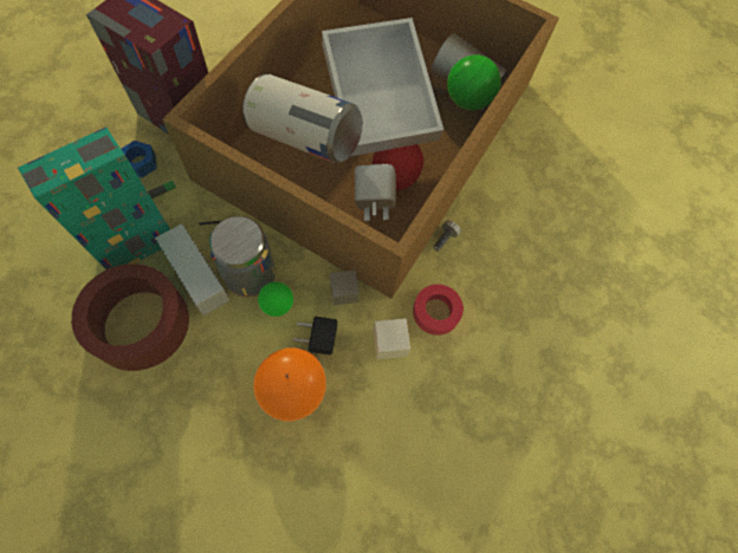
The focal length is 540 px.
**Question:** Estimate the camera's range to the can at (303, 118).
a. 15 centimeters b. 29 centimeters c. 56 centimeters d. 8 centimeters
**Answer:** c.

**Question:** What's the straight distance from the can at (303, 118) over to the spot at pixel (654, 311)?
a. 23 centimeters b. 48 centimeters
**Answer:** b.

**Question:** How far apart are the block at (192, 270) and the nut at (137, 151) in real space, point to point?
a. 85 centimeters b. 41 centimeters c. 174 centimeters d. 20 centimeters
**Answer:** d.

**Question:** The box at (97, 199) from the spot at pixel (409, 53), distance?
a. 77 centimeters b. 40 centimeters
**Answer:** b.

